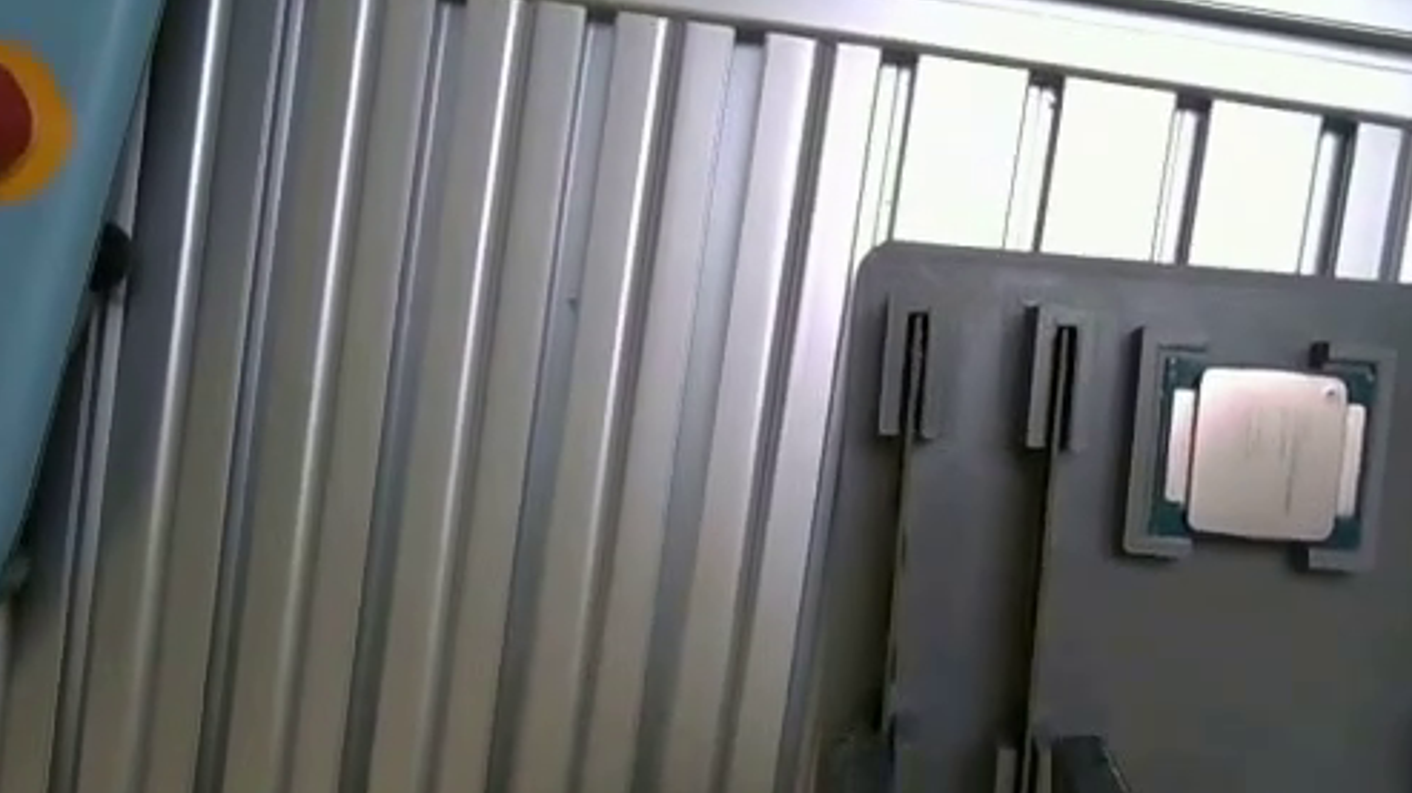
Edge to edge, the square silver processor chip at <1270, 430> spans 4 cm.
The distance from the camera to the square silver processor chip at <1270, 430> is 28 cm.
